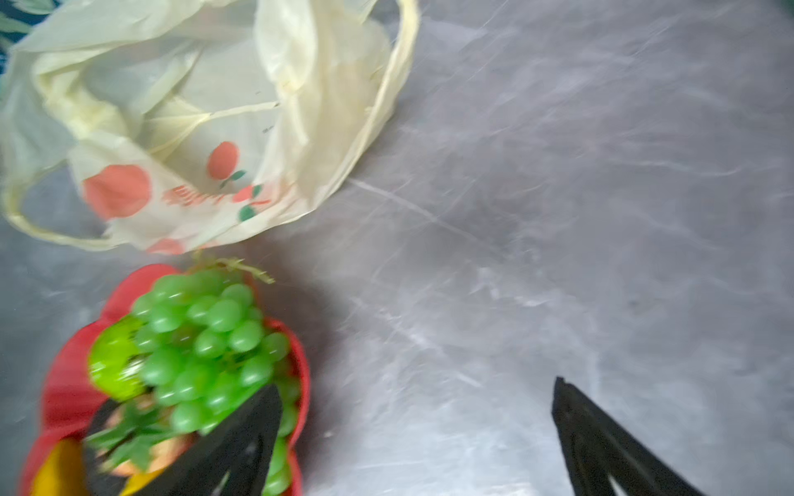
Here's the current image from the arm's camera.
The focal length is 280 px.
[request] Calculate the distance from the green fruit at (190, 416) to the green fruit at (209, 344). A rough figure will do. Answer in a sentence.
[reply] The straight-line distance between the green fruit at (190, 416) and the green fruit at (209, 344) is 4 centimetres.
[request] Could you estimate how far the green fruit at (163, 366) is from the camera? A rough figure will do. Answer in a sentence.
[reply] Measured from the camera, the green fruit at (163, 366) is 17 centimetres away.
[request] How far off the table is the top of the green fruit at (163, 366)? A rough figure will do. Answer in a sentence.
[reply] Measured up from the table, the highest point of the green fruit at (163, 366) is at 9 centimetres.
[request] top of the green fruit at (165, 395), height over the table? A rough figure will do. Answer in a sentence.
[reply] Measured up from the table, the highest point of the green fruit at (165, 395) is at 9 centimetres.
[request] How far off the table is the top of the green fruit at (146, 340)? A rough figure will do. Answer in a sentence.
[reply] The top of the green fruit at (146, 340) is 9 centimetres above the table.
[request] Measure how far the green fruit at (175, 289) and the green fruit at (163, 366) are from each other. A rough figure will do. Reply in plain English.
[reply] Straight-line distance, the green fruit at (175, 289) to the green fruit at (163, 366): 4 centimetres.
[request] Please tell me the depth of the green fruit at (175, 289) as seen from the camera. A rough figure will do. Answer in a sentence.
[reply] The green fruit at (175, 289) appears at a camera distance of 19 centimetres.
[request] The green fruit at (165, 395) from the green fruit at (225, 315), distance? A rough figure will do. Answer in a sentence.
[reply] The actual distance between the green fruit at (165, 395) and the green fruit at (225, 315) is close to 6 centimetres.
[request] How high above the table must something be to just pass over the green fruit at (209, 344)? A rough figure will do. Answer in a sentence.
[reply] Measured up from the table, the highest point of the green fruit at (209, 344) is at 8 centimetres.
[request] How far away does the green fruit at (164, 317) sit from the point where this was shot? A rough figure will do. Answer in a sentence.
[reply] The green fruit at (164, 317) appears at a camera distance of 18 centimetres.
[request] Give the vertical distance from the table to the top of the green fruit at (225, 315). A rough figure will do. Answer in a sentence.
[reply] The top of the green fruit at (225, 315) is 9 centimetres above the table.
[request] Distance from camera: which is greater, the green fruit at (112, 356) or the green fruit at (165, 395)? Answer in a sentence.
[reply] Out of the green fruit at (112, 356) and the green fruit at (165, 395), the one further from the camera is the green fruit at (112, 356).
